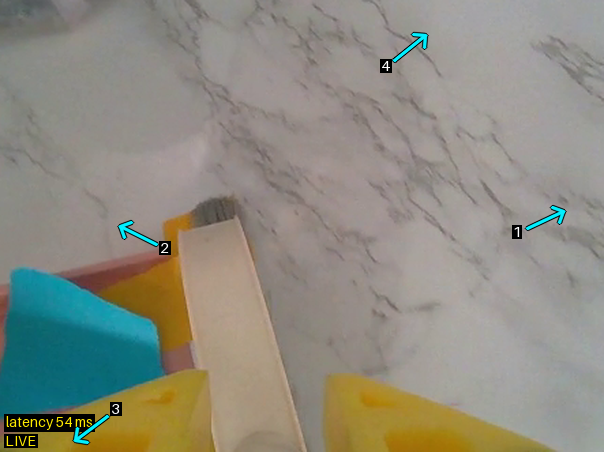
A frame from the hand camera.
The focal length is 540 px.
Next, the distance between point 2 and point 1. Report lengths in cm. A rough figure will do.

21

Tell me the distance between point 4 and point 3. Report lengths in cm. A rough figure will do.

25

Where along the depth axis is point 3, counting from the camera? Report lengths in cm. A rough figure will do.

7

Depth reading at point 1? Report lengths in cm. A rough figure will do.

25

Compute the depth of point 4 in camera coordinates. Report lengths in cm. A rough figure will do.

27

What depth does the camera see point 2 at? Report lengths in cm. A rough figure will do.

25

